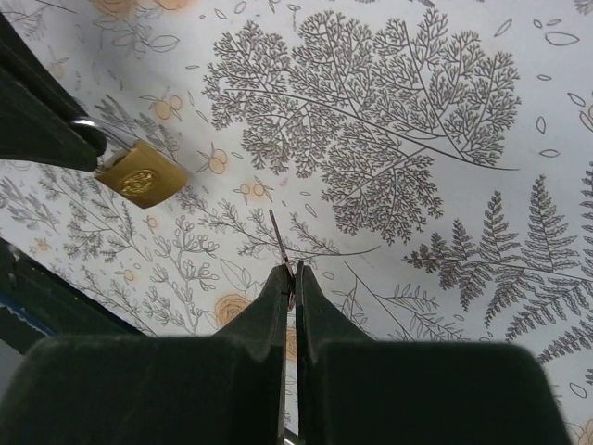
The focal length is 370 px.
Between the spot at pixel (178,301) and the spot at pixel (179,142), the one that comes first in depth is the spot at pixel (179,142).
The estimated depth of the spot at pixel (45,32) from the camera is 235 millimetres.
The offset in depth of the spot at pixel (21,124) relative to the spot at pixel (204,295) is -101 millimetres.
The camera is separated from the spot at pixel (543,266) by 164 millimetres.
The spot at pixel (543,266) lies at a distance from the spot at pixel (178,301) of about 223 millimetres.
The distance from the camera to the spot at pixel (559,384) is 177 millimetres.
